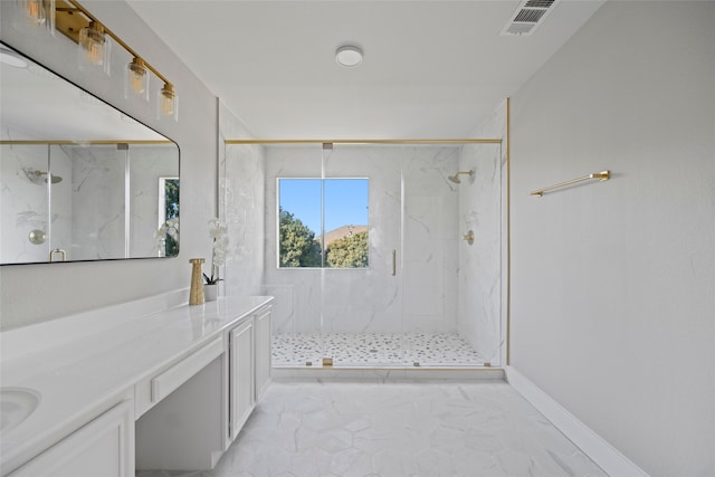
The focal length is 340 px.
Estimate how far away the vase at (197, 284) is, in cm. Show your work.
Endpoints: (196, 257), (196, 305)
True span ≈ 30.8 cm
Span in pixels = 305 - 257 = 48 px
Distance from the camera = focal length * true span / span in pixels = 340 * 30.8 / 48 = 218.2 cm
